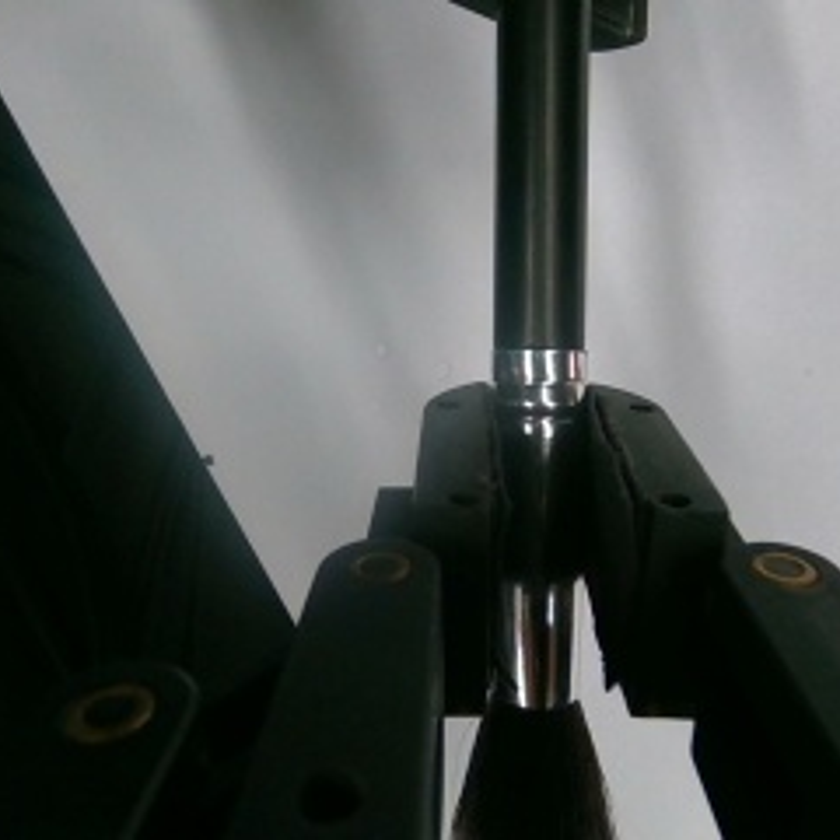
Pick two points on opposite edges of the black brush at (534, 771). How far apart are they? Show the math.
Physical size ~ 1.5 cm
Endpoints: (470, 771), (600, 771)
Size in the image = 600 - 470 = 130 px
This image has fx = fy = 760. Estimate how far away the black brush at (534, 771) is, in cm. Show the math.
Distance from the camera = focal length * physical size / size in the image = 760 * 1.5 / 130 = 8.8 cm
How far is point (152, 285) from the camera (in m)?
0.187
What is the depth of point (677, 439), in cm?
8.7
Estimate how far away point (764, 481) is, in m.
0.190
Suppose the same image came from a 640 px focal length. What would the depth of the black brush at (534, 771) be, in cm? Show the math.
Distance from the camera = focal length * physical size / size in the image = 640 * 1.5 / 130 = 7.4 cm
